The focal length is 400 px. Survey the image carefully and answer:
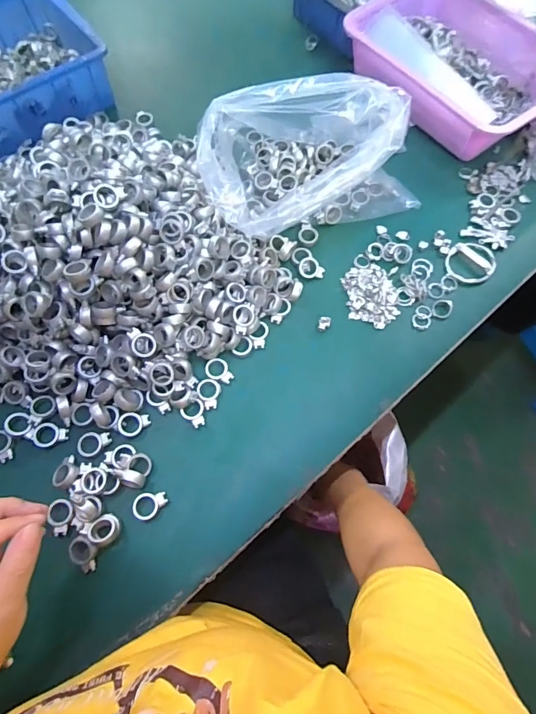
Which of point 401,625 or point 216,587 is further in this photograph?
point 216,587

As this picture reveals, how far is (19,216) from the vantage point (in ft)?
1.453

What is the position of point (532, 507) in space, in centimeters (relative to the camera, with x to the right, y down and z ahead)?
(72.4, 41.2, 109.4)

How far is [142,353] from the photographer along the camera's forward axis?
1.455 ft

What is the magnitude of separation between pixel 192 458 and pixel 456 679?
300mm

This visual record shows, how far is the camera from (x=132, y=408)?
17.62 inches

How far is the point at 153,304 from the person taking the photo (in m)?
0.444

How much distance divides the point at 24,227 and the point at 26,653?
437 millimetres

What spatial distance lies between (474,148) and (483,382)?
0.780m

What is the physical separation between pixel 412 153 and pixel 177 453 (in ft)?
1.776

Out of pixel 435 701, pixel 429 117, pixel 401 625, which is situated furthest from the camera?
pixel 429 117

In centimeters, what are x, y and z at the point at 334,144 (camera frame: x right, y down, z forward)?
(9.5, -30.5, 57.3)

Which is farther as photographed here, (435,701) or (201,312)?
(201,312)

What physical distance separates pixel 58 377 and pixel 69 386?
0.019 meters

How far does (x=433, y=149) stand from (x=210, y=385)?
1.598ft

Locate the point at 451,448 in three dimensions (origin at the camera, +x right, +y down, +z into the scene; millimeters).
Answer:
(501, 249, 1090)

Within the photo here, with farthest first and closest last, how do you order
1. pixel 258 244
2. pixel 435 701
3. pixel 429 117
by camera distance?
pixel 429 117 > pixel 258 244 > pixel 435 701

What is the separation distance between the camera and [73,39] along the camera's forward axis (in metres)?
0.665

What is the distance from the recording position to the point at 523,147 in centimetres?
60.2

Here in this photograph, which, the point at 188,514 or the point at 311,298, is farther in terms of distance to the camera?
the point at 311,298

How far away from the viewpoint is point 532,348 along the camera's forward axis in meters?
1.149

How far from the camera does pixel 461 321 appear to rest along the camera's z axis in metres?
0.495

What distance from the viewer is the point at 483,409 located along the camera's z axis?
1.142 metres
